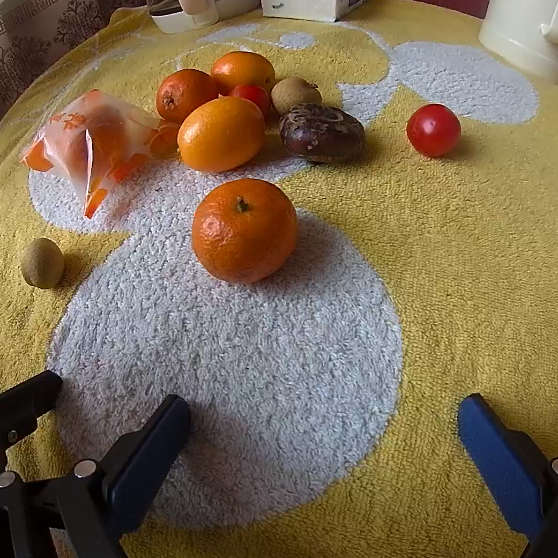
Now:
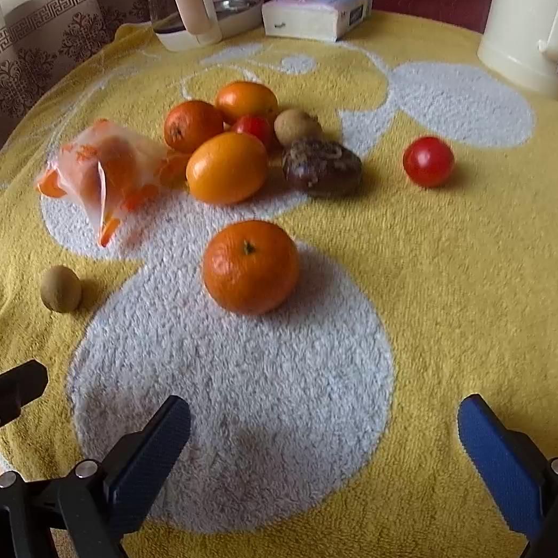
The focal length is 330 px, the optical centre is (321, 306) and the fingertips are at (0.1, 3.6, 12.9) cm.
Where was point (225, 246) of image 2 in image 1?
[216, 204]
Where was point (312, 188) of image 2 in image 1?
[312, 152]
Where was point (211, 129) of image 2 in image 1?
[205, 98]
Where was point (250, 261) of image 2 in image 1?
[244, 219]
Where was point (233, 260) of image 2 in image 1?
[225, 218]
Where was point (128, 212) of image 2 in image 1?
[116, 183]
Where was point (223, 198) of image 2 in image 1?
[217, 164]
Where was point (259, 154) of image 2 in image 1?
[255, 118]
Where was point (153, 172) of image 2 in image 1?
[143, 141]
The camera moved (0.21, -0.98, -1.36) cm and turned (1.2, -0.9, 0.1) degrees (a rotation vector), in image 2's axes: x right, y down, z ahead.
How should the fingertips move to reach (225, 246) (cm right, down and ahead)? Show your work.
Match in image 1: (216, 204)
Lens distortion: too large to triangulate
Depth ≈ 12.3 cm
Right of the camera ≈ -3.7 cm
Down from the camera ≈ -2.4 cm
From the fingertips = (right, down, depth) − fingertips = (-3.7, -2.4, 12.3) − (0.1, 3.6, 12.9) = (-3.8, -6.0, -0.6) cm
Between the fingers? no
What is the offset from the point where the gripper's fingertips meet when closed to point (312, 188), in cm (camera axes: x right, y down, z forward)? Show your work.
Match in image 1: (312, 152)
Lens distortion: too large to triangulate
Depth ≈ 15.5 cm
Right of the camera ≈ -0.4 cm
Down from the camera ≈ -5.8 cm
From the fingertips = (right, down, depth) − fingertips = (-0.4, -5.8, 15.5) − (0.1, 3.6, 12.9) = (-0.5, -9.4, 2.6) cm
Between the fingers? no
